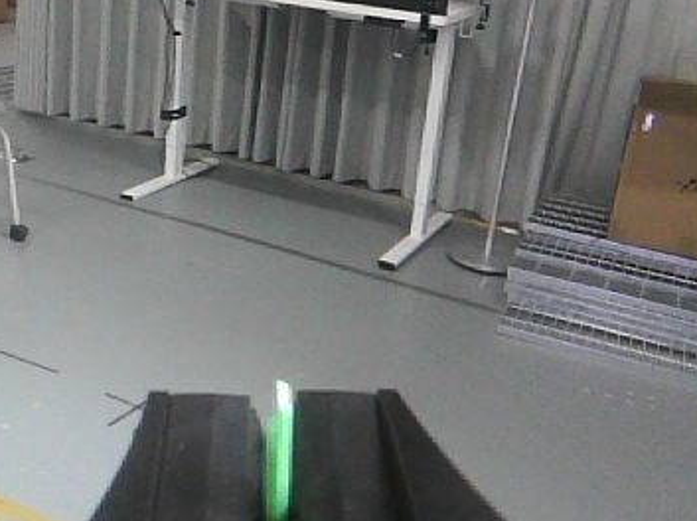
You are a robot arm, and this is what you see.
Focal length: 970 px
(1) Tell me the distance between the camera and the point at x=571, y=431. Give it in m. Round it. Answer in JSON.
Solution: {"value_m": 2.4}
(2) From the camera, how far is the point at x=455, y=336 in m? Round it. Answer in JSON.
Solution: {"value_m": 2.8}
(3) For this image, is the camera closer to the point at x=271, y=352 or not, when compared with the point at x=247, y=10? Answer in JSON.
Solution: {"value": true}
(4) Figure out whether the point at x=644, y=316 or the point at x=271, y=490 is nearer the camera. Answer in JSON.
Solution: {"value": "point at x=271, y=490"}
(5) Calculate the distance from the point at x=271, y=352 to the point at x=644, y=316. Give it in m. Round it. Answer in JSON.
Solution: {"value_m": 1.1}
